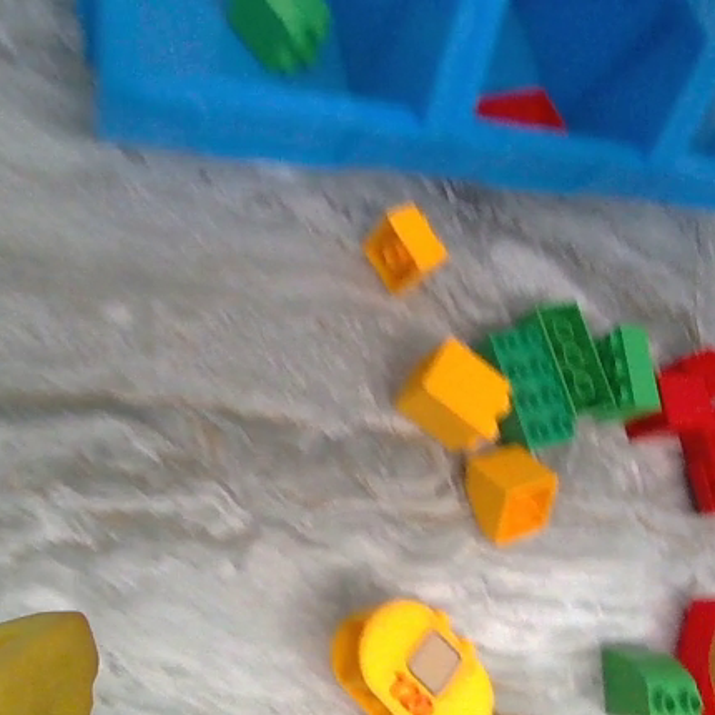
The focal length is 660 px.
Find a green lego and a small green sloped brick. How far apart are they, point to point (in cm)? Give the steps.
Green lego: pixel (650, 685), depth ≈ 29.4 cm
Small green sloped brick: pixel (624, 350), depth ≈ 35.5 cm
Offset across the image ≈ 15.7 cm
Depth offset = 35.5 − 29.4 = 6.1 cm
Distance = √(offset across the image² + depth offset²) = √(15.7² + 6.1²) = 16.8 cm
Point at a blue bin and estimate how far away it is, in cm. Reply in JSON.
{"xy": [675, 92], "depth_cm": 35.6}
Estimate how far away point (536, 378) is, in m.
0.34
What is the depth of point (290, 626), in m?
0.26
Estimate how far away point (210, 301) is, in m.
0.29
